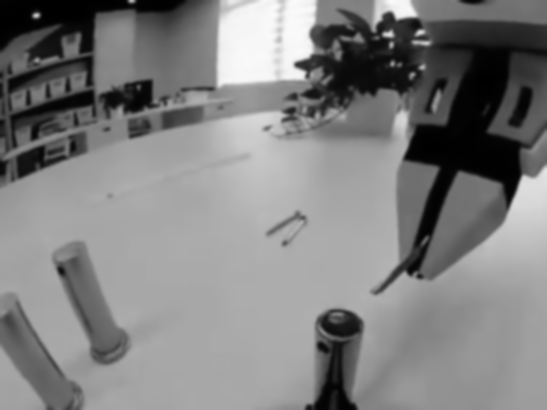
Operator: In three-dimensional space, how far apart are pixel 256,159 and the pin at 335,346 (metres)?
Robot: Roughly 0.470m
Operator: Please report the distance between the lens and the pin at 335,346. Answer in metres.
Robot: Roughly 0.076m
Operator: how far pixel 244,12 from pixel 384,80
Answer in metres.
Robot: Roughly 3.598m
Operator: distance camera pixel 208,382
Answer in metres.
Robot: Roughly 0.131m
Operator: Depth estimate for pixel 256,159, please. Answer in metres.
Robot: Roughly 0.530m
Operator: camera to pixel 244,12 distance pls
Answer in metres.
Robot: Roughly 3.489m
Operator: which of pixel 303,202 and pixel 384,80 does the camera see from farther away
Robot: Pixel 384,80
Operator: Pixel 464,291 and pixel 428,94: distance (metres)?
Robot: Roughly 0.135m
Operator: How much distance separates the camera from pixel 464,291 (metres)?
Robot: Roughly 0.182m
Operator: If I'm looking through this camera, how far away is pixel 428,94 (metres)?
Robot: Roughly 0.142m
